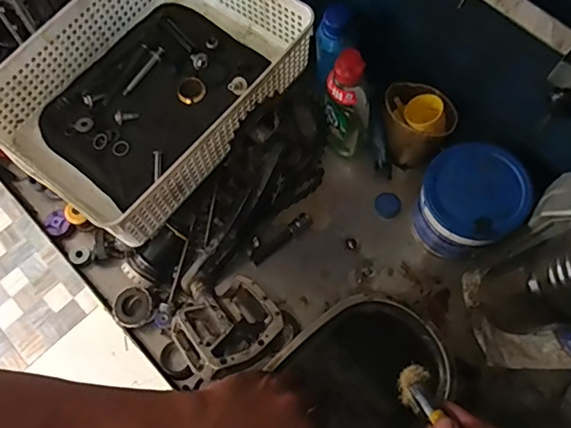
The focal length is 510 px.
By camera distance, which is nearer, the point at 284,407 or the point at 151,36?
the point at 284,407

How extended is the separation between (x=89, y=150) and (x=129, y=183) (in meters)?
0.06

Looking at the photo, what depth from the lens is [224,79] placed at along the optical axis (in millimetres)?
619

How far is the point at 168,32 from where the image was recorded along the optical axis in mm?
639

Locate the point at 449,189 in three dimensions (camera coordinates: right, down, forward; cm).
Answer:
(16.7, -2.5, 51.9)

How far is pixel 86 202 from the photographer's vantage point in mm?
576

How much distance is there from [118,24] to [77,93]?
10.9 centimetres

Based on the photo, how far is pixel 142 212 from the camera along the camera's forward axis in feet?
1.66

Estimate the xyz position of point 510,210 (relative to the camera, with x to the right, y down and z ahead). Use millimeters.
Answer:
(223, -4, 505)

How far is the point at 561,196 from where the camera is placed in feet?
1.52

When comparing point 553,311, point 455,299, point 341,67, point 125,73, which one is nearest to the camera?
point 553,311

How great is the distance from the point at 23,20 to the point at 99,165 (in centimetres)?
18.5

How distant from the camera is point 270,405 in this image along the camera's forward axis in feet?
1.42

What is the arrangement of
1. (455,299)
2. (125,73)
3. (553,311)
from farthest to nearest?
1. (125,73)
2. (455,299)
3. (553,311)

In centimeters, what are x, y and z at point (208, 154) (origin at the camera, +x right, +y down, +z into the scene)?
(-8.2, -6.4, 54.7)

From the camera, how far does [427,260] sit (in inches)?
22.94

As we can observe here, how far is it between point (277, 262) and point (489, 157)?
0.26 meters

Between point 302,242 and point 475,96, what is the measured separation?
0.821ft

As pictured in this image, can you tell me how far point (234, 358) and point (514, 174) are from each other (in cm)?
33.0

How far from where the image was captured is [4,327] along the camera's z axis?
143.7cm

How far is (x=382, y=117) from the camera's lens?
0.62 meters

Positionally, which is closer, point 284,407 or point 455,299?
point 284,407

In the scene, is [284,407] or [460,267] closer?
[284,407]
